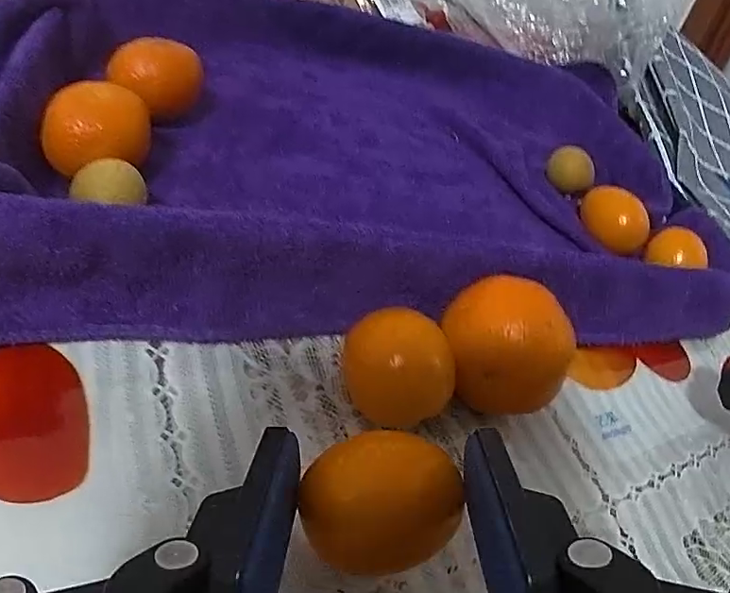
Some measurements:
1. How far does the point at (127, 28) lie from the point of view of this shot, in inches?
Roughly 10.3 inches from the viewpoint.
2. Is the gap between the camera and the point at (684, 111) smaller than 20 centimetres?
No.
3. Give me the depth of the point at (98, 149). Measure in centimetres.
The point at (98, 149) sits about 17.3 centimetres away.
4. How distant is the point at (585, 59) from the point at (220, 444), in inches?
Around 14.6 inches, point to point.
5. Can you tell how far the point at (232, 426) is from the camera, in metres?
That's 0.150 metres.
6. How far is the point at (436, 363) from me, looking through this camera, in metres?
The depth is 0.155 metres.
